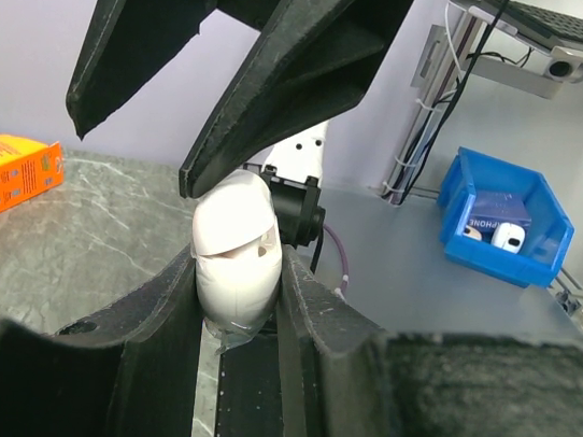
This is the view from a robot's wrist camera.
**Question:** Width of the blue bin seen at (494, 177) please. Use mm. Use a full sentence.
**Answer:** The blue bin seen at (494, 177) is approximately 226 millimetres in width.

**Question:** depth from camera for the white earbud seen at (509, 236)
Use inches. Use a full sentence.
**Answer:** From the viewpoint of this photo, the white earbud seen at (509, 236) is 27.1 inches away.

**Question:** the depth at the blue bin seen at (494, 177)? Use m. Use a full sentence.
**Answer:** The blue bin seen at (494, 177) is at a depth of 0.777 metres.

